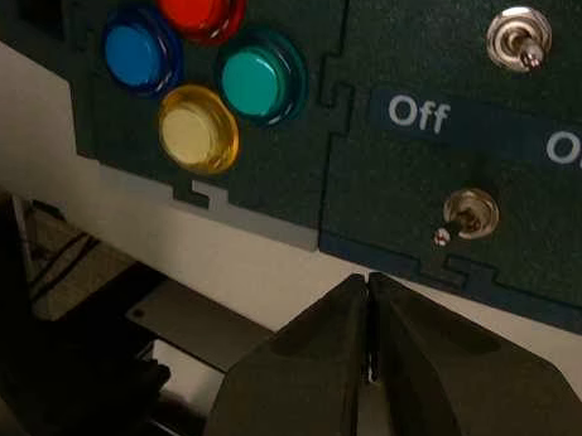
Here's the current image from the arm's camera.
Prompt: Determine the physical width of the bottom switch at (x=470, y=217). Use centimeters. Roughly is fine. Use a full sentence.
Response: The width across the bottom switch at (x=470, y=217) works out to 2 cm.

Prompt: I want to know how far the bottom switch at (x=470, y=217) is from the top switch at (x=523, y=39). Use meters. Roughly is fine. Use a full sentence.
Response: In the real scene, the bottom switch at (x=470, y=217) and the top switch at (x=523, y=39) are separated by 0.05 m, point to point.

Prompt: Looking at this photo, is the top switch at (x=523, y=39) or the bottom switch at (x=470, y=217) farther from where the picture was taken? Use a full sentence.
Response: Between the top switch at (x=523, y=39) and the bottom switch at (x=470, y=217), the one lying at greater depth is the bottom switch.

